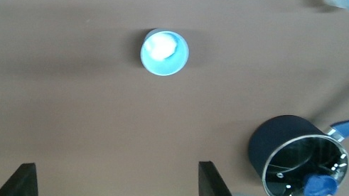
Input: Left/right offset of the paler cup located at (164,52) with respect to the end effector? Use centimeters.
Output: It's 6.7 cm right.
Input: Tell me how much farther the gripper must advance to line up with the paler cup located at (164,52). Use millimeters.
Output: 365 mm ahead.
